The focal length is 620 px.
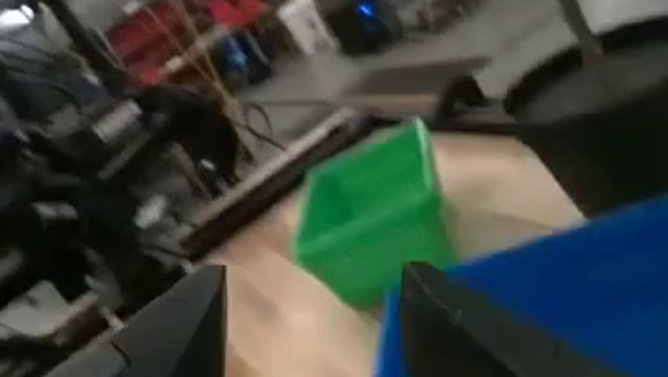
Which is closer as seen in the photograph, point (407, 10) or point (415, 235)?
point (415, 235)

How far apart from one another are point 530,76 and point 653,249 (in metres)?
0.175

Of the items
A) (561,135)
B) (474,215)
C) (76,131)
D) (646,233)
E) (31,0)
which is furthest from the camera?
(31,0)

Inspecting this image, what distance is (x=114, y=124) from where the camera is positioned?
31.07 inches

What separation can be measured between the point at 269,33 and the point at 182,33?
624mm

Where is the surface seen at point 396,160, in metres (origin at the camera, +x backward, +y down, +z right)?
(-0.574, -0.026, 0.055)

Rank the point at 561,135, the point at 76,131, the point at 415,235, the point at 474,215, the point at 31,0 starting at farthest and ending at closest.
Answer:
1. the point at 31,0
2. the point at 76,131
3. the point at 474,215
4. the point at 415,235
5. the point at 561,135

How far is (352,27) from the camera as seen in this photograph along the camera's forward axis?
4.463 meters

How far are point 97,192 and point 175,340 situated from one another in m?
0.667

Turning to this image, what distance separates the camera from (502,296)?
33.2 centimetres

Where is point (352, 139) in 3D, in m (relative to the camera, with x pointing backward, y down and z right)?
(-0.839, -0.067, 0.023)

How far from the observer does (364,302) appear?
479mm

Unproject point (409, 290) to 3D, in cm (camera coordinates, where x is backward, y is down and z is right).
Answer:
(-10.1, 1.6, 1.2)

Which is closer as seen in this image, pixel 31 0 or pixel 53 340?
pixel 53 340

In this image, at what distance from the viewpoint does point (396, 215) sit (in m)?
0.431

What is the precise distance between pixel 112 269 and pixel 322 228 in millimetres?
317

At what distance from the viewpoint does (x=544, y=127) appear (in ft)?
1.190

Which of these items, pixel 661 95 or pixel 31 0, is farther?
pixel 31 0

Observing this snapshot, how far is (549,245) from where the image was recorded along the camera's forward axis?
0.315 metres

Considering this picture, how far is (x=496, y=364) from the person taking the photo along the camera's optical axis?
7.3cm

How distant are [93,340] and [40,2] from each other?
109.1cm

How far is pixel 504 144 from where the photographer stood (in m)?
0.597

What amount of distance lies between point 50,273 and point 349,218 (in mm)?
809
